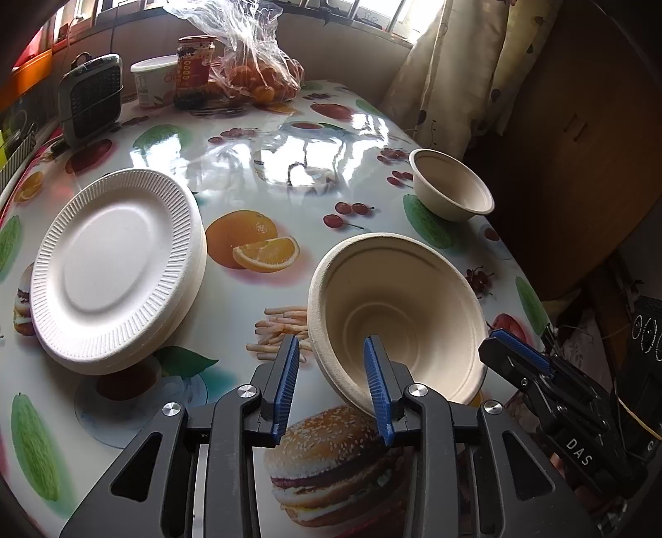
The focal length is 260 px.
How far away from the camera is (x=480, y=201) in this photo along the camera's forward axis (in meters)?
0.30

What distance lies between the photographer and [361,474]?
0.13 meters

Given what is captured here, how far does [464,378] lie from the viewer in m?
0.14

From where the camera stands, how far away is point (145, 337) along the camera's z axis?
119 mm

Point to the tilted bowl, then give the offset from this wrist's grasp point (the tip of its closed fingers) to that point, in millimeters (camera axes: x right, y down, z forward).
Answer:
(396, 314), offset (55, -6, 68)

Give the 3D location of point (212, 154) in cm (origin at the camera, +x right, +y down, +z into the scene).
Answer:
(-14.1, -14.9, 25.8)

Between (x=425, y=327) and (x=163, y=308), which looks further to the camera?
(x=425, y=327)

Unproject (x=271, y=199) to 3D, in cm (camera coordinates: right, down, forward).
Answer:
(-5.8, -7.8, 24.1)

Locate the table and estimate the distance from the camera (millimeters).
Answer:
[257, 165], 266 millimeters

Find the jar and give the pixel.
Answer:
(194,66)

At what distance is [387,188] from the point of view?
31.4 cm

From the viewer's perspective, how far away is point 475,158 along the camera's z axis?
2.822ft

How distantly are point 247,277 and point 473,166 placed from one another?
107.4 cm

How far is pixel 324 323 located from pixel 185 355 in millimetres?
98

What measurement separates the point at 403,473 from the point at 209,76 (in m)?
0.62

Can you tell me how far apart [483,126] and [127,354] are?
1157mm

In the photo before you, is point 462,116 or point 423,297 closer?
point 423,297

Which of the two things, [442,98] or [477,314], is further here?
[442,98]

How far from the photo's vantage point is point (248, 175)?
252 mm

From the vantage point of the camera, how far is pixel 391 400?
0.07 metres
